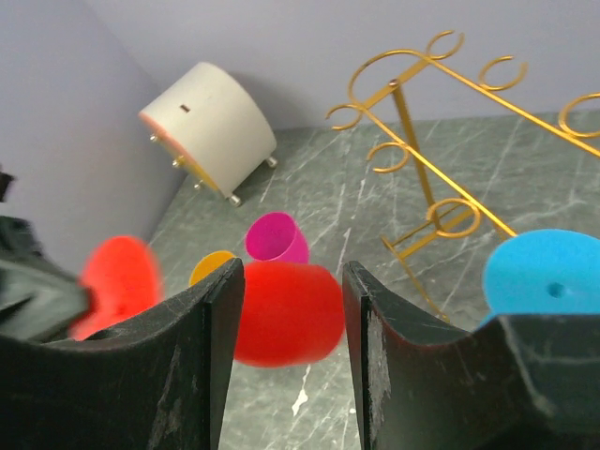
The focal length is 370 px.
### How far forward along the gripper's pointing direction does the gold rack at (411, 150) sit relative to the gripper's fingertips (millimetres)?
156 mm in the pointing direction.

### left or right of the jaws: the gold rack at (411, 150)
Going by the photo, right.

